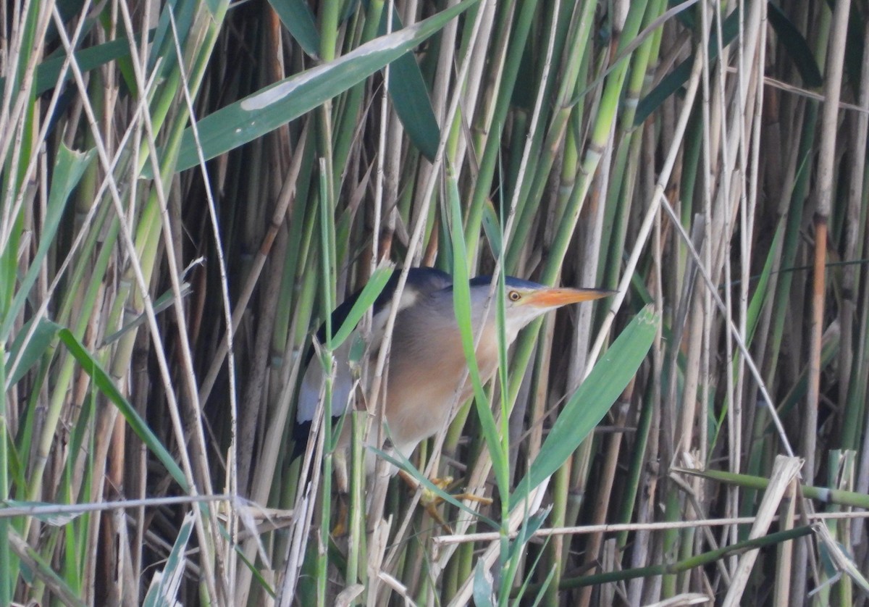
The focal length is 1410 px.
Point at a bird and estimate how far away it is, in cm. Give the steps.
Position in the image: (424, 354)
Opposite edges: (296, 437), (601, 289)
Span in the image = sqrt((601 - 296)^2 + (437 - 289)^2) = 339 px
Real span: about 18.5 cm
Depth = focal length * real span / span in the image = 1410 * 18.5 / 339 = 76.9 cm
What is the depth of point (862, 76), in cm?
70.3
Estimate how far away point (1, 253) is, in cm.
51.9
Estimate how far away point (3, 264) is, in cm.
52.3
